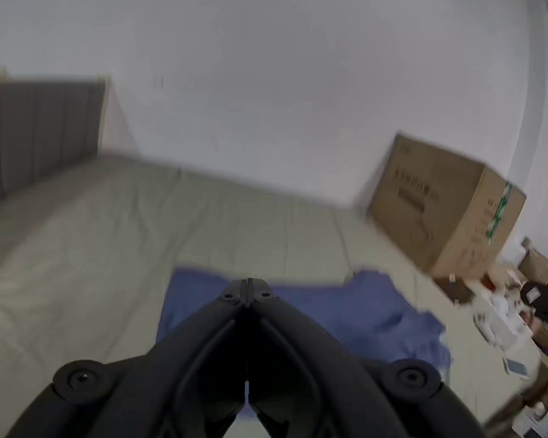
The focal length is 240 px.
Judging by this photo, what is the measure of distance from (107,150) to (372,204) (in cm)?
147.5

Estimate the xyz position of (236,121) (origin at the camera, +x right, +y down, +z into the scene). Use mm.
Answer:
(-168, -450, 1040)

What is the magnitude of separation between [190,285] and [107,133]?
0.994 meters

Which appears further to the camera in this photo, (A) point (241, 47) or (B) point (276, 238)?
(A) point (241, 47)

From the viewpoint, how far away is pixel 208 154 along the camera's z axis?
109.4 cm

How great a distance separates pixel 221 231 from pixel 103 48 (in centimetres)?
107.2

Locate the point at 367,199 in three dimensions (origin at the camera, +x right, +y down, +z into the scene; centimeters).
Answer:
(54.3, -10.0, 132.9)

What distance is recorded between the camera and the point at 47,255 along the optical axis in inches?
14.09

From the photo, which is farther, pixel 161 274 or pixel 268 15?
pixel 268 15

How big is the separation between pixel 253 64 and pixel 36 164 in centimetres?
97.5

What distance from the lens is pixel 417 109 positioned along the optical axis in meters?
1.103

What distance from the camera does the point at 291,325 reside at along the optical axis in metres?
0.079

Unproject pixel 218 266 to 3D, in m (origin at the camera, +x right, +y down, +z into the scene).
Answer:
(-0.131, 0.116, 0.563)

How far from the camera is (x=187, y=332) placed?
0.233 ft

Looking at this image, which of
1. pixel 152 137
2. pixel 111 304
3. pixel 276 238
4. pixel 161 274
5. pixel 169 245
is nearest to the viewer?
pixel 111 304

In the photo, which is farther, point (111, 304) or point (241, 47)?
point (241, 47)

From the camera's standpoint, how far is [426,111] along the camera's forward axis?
43.72 inches

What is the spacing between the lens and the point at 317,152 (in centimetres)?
116.0

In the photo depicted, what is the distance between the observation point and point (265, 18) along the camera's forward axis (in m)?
0.827

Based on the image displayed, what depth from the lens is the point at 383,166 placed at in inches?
48.82

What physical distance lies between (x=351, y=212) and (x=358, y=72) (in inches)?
28.52

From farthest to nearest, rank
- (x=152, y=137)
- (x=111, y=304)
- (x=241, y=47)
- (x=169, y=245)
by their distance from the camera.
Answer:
(x=152, y=137), (x=241, y=47), (x=169, y=245), (x=111, y=304)

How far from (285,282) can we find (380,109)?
3.325 feet
